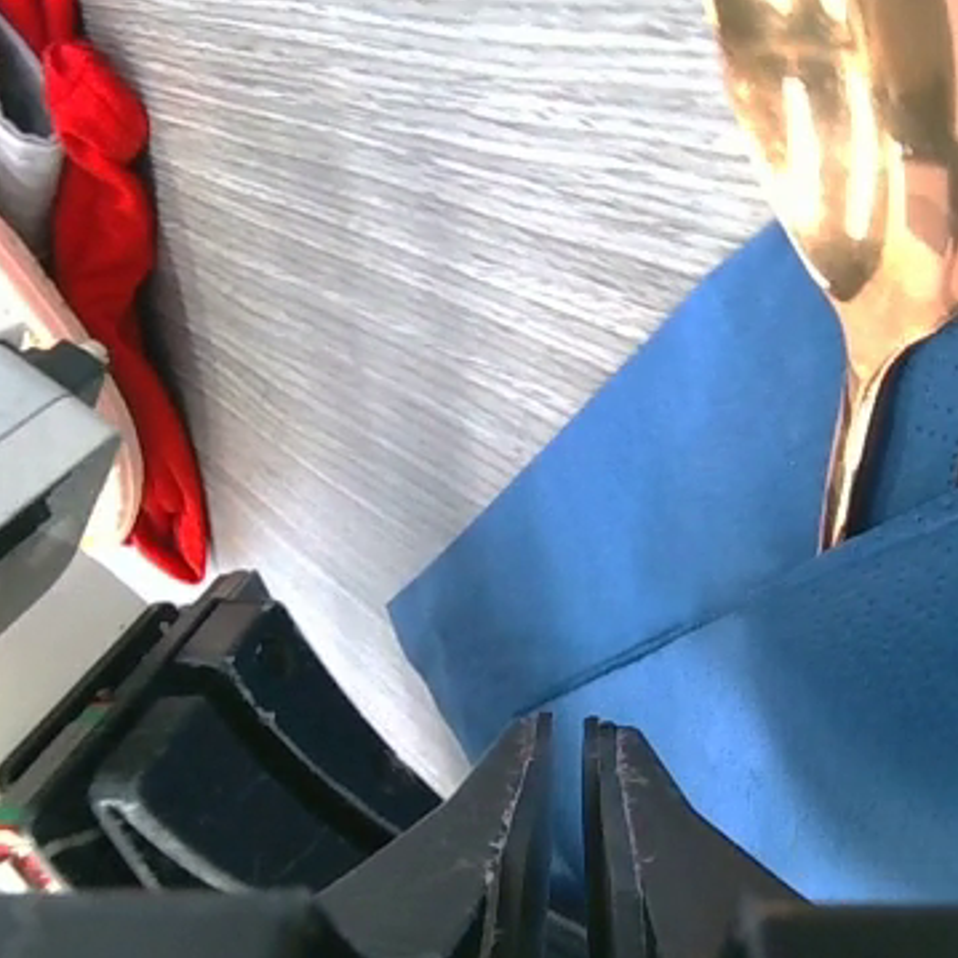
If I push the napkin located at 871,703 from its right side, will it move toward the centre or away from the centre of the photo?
toward the centre
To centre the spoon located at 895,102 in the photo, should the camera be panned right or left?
right
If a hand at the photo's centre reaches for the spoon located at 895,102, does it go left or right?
right
